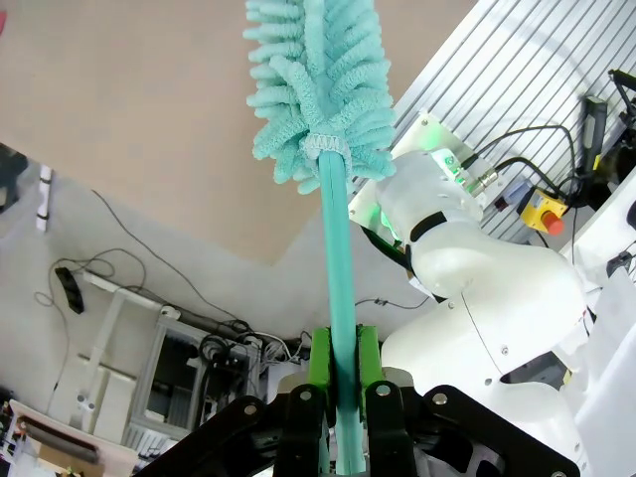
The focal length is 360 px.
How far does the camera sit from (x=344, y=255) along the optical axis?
136 millimetres

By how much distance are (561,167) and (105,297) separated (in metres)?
2.160

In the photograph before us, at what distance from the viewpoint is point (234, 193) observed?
0.485 metres

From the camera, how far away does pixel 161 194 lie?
1.559ft

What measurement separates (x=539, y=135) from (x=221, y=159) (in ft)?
1.904

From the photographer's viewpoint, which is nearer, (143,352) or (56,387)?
(143,352)

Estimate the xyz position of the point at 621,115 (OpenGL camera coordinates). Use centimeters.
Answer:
(64.0, 27.4, -53.7)

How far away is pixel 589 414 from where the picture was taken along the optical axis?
0.698 meters

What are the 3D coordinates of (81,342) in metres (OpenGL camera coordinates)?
(-1.670, -0.685, -2.067)

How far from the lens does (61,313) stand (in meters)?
1.899

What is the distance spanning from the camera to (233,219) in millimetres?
513

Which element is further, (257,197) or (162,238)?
(162,238)

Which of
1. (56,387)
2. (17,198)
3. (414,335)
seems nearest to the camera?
(414,335)

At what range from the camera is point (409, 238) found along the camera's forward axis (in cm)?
50.4

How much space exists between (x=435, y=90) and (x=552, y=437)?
0.528m

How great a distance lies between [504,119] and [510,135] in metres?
0.037

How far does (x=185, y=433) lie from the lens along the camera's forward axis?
1408 millimetres

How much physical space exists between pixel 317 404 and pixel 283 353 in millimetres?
2016

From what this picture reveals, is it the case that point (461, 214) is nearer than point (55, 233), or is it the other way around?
point (461, 214)

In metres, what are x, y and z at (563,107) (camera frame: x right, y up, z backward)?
(0.472, 0.265, -0.554)

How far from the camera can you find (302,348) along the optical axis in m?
2.044

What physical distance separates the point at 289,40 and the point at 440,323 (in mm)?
324

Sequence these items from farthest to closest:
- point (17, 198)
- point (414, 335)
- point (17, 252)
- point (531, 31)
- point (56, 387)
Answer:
1. point (56, 387)
2. point (17, 252)
3. point (17, 198)
4. point (531, 31)
5. point (414, 335)
